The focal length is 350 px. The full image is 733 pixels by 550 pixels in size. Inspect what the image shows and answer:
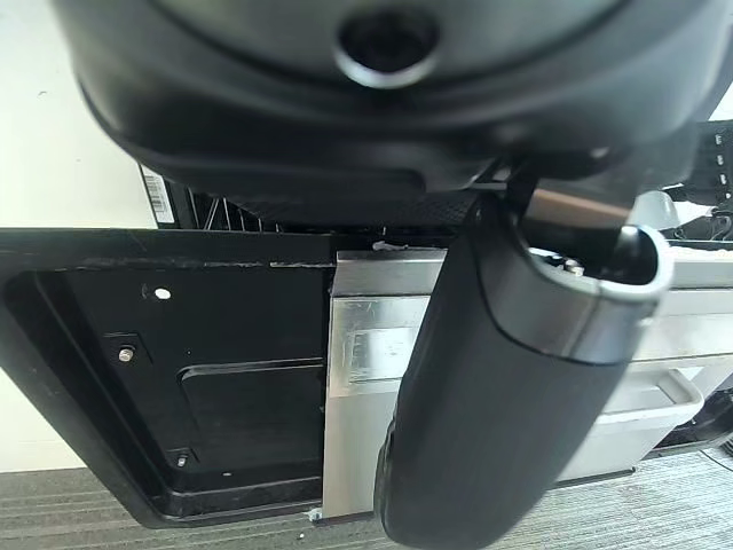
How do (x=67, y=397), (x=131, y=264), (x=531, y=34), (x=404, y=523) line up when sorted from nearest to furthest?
(x=531, y=34), (x=404, y=523), (x=131, y=264), (x=67, y=397)

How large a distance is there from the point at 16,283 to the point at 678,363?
43.1 centimetres

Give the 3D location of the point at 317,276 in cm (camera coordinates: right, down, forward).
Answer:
(-3.1, -0.6, 16.4)

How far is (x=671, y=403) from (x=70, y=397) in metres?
0.467

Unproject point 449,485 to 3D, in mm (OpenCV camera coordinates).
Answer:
(16, 47, 84)

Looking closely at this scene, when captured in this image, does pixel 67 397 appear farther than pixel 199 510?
No

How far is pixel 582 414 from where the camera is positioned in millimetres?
67

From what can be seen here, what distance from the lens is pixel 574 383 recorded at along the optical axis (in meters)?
0.062

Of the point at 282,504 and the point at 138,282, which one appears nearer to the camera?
the point at 138,282

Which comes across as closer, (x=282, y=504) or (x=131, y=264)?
(x=131, y=264)

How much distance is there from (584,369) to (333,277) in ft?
0.393

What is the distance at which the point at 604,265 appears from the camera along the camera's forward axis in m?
0.062

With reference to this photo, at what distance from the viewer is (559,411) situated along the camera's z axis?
66 millimetres

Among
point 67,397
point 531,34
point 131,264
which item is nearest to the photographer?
point 531,34

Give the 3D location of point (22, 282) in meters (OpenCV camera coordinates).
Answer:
(-0.147, -0.003, 0.141)

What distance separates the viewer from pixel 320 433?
260mm

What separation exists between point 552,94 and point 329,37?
0.098 feet

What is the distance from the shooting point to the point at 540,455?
0.239 ft

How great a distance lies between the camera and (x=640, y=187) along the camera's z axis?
55mm

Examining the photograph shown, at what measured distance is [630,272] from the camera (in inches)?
2.33

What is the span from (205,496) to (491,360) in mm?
331

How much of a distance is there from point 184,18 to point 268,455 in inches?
11.24

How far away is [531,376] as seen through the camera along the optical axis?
62mm
